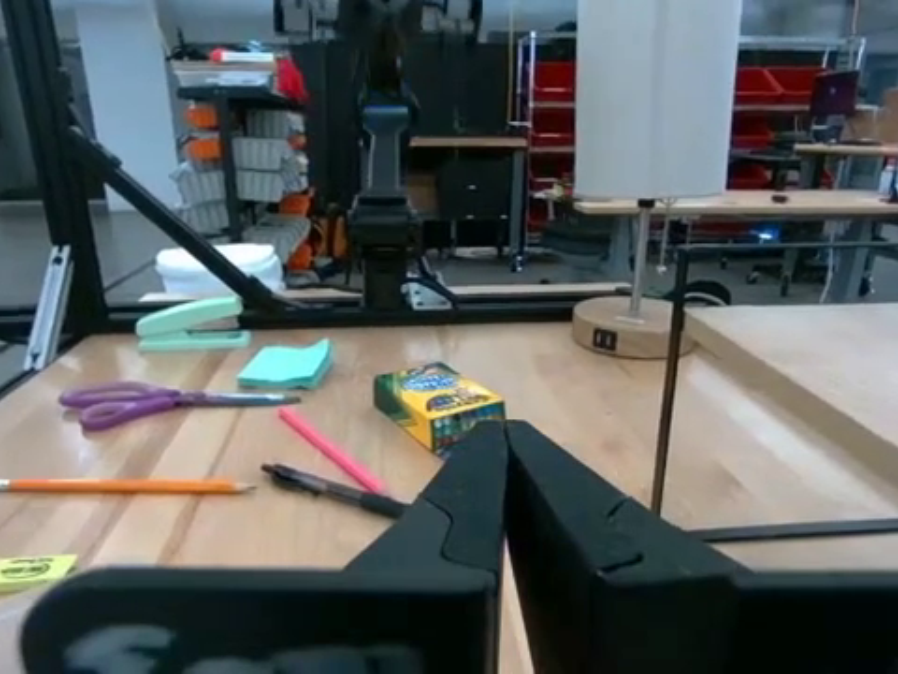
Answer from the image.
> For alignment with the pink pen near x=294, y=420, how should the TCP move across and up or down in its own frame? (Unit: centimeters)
13 centimeters left, 19 centimeters down
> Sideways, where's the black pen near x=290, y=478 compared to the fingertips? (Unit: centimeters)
11 centimeters left
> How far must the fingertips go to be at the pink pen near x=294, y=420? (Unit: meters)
0.42 meters
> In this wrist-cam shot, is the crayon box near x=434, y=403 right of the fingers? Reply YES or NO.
NO
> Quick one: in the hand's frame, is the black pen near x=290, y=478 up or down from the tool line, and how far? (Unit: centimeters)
18 centimeters down
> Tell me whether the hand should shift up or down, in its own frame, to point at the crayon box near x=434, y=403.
down
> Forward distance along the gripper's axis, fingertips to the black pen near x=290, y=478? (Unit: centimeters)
26 centimeters
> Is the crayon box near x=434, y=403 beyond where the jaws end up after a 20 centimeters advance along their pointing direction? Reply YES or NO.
YES
